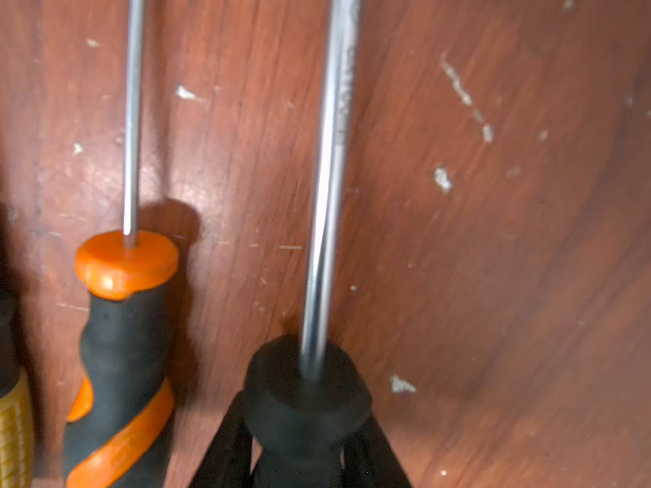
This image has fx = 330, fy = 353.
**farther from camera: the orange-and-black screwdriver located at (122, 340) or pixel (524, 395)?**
Pixel (524, 395).

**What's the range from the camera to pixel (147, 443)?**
8cm.

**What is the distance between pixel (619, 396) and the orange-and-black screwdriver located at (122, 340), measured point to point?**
13cm.

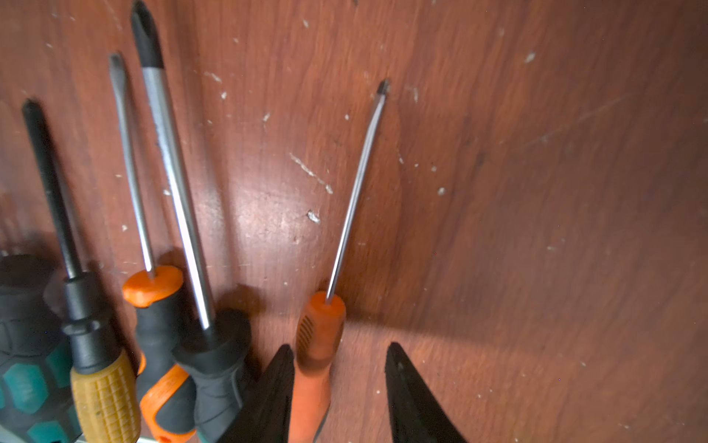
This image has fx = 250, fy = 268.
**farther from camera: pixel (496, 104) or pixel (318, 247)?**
Pixel (318, 247).

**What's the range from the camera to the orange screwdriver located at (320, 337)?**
9cm.

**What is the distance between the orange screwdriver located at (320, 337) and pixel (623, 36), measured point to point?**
12cm.

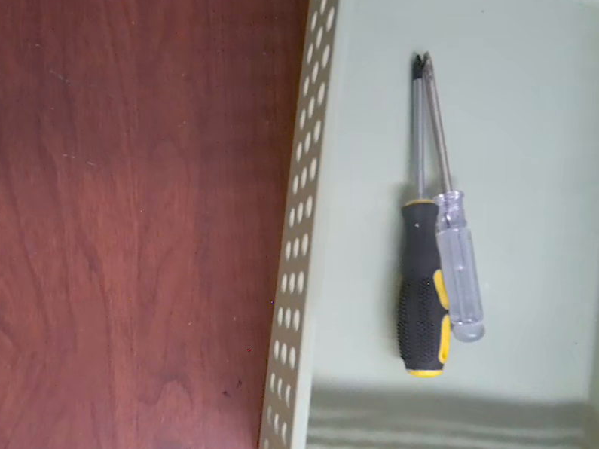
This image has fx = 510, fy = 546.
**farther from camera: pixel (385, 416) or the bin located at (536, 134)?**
The bin located at (536, 134).

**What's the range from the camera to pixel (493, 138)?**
31cm.

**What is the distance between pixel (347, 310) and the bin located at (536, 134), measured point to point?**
15cm.

